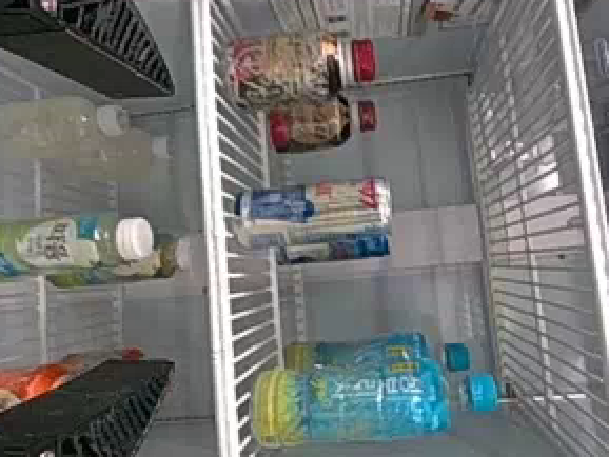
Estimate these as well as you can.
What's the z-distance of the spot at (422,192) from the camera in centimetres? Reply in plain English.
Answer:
Roughly 67.8 centimeters from the viewpoint.
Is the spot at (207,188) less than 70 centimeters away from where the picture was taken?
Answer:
Yep
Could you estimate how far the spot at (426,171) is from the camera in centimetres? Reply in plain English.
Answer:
The spot at (426,171) sits about 68.0 centimeters away.
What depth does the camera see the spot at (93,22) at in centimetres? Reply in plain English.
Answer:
That's 13.1 centimeters.
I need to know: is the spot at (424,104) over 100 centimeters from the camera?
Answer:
Nope
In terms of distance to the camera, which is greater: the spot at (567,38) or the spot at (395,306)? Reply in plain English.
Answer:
The spot at (395,306) is the farther one.
